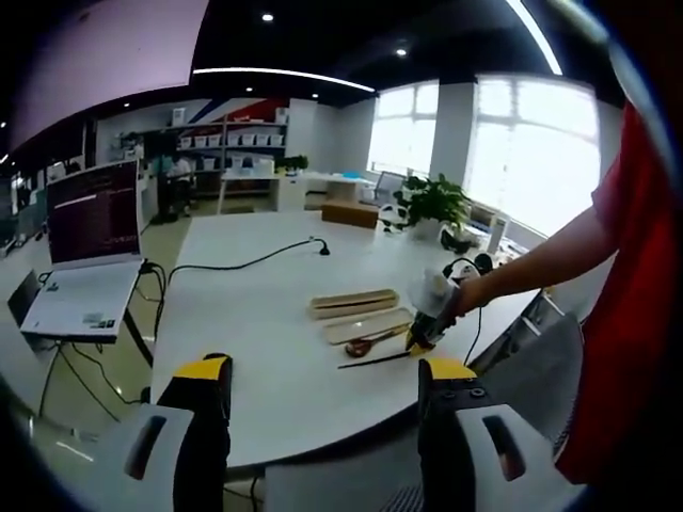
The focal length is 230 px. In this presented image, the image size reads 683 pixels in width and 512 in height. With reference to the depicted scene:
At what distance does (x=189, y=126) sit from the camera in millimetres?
4191

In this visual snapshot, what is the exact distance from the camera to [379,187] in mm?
3268

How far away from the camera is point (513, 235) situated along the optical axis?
205.9cm

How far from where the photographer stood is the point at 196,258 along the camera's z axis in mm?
686

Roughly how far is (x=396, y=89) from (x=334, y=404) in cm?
523.2

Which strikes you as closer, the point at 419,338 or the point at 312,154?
the point at 419,338

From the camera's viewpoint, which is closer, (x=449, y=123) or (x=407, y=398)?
(x=407, y=398)

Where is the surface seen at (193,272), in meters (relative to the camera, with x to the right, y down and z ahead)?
(-0.447, 0.044, 0.611)

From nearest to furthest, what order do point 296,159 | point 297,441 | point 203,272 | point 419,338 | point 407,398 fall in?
point 297,441 → point 407,398 → point 419,338 → point 203,272 → point 296,159

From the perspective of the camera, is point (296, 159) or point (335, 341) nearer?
point (335, 341)

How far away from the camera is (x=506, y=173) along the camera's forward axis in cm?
207.3

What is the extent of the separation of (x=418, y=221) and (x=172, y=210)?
4.73 meters

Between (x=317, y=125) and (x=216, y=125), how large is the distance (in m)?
2.79

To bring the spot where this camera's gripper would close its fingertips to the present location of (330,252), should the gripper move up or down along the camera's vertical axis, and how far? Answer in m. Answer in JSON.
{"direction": "up", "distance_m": 0.075}

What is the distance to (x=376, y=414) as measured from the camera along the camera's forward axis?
0.30 m

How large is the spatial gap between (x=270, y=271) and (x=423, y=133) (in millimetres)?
3849

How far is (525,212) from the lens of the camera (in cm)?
191.2

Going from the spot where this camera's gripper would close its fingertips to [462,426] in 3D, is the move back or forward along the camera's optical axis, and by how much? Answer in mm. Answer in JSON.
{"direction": "back", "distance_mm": 73}

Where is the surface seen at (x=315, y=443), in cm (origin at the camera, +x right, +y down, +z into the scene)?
(-3.0, 27.2, 25.0)

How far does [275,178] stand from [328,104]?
13.149ft

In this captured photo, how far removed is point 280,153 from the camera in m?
5.44

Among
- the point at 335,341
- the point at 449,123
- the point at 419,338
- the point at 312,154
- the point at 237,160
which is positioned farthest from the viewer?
the point at 312,154

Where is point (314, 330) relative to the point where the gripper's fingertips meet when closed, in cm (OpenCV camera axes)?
(-4.4, 10.7, 35.4)

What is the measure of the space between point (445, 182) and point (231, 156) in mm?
5587

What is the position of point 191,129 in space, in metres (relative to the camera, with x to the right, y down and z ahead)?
(-3.763, -3.372, 4.298)

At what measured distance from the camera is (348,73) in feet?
11.97

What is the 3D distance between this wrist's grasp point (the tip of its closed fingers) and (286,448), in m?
0.26
